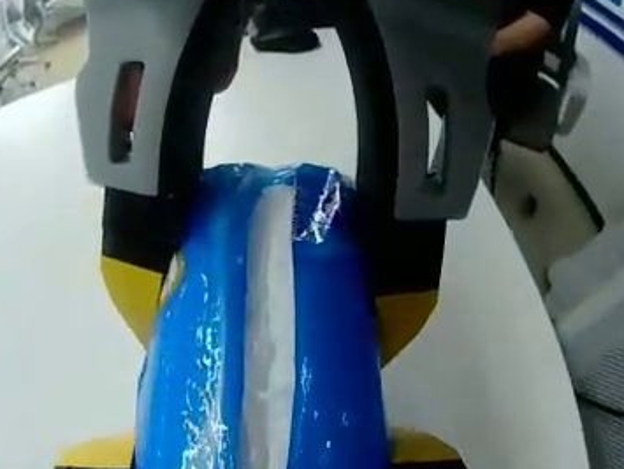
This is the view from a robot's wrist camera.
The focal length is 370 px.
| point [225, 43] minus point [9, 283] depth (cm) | -17.0 |
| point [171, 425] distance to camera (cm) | 7.0 |
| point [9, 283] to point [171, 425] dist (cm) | 30.3 |
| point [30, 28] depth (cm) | 228.8 |
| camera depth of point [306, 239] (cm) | 10.1 |
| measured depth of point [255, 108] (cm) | 39.8 |
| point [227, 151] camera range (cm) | 34.9 |
